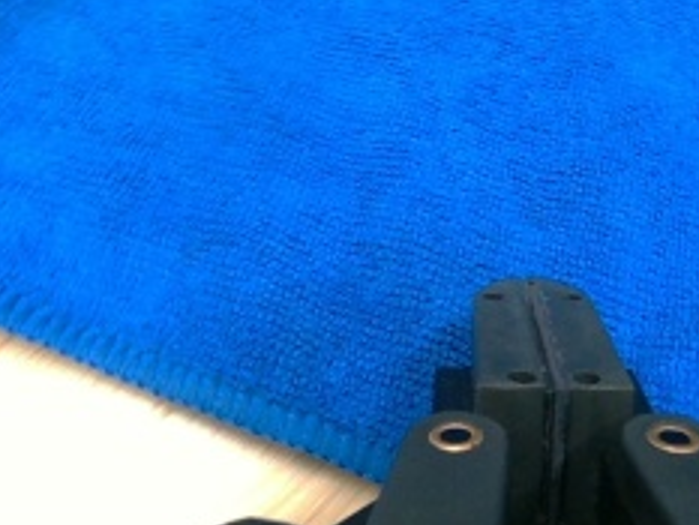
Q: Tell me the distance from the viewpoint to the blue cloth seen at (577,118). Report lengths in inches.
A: Roughly 5.6 inches
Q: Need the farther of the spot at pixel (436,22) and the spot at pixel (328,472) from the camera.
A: The spot at pixel (436,22)
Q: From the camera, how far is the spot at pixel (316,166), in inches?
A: Roughly 5.2 inches
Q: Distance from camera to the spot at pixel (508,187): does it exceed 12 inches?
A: No
